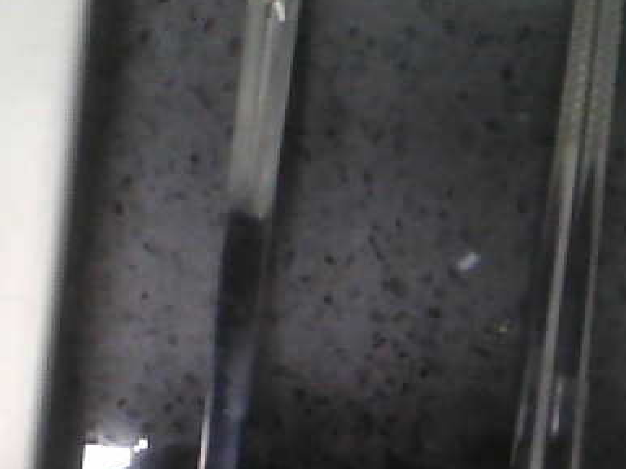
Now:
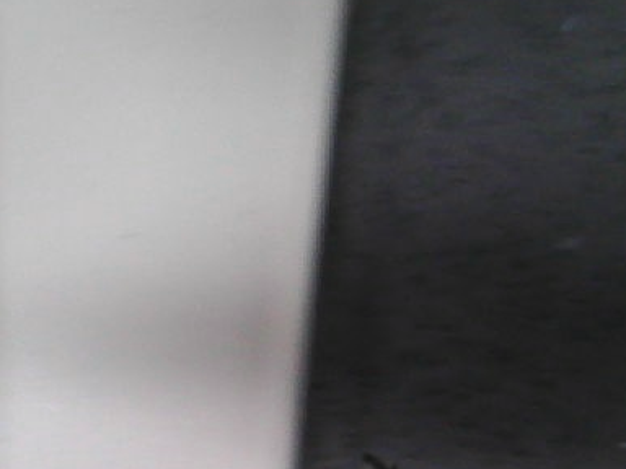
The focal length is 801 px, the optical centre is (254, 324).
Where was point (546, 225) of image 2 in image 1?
[433, 237]
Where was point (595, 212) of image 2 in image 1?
[507, 225]
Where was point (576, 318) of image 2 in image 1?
[468, 381]
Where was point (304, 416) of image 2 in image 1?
out of view
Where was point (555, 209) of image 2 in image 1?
[447, 215]
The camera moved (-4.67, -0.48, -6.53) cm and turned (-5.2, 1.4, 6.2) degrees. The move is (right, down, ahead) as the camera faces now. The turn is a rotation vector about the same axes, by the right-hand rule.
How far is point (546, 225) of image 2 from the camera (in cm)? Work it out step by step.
Match in image 1: (433, 237)
Lens distortion: small
With the camera's turn undone = (433, 237) rotated by (5.2, -1.4, -6.2) degrees = (401, 145)
Parallax in x = 401 - 546 = -145 px
Pixels from centre = 401 - 254 = 147 px
Depth = (focal length * move right - pixels from centre * move ahead) / parallax = (801 * (-4.67) - 147 * (-6.53)) / (-145) = (-3740.67 - (-959.91)) / (-145) = -2780.76 / (-145) = 19.2 cm
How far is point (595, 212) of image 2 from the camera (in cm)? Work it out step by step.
Match in image 1: (507, 225)
Lens distortion: small
With the camera's turn undone = (507, 225) rotated by (5.2, -1.4, -6.2) degrees = (474, 125)
Parallax in x = 474 - 595 = -121 px
Pixels from centre = 474 - 254 = 220 px
Depth = (focal length * move right - pixels from centre * move ahead) / parallax = (801 * (-4.67) - 220 * (-6.53)) / (-121) = (-3740.67 - (-1436.6)) / (-121) = -2304.07 / (-121) = 19.0 cm
